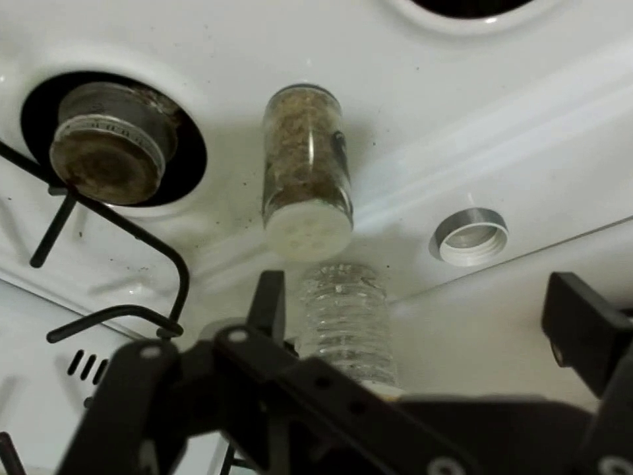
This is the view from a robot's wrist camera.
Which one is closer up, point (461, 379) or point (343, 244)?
point (343, 244)
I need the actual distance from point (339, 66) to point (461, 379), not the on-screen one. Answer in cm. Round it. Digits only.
35
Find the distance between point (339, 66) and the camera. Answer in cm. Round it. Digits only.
25
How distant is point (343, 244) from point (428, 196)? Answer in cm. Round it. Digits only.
10
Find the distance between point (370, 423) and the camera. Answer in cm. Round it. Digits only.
8
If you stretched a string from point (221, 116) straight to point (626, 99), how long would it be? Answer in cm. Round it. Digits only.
22
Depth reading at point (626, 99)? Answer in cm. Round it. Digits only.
25
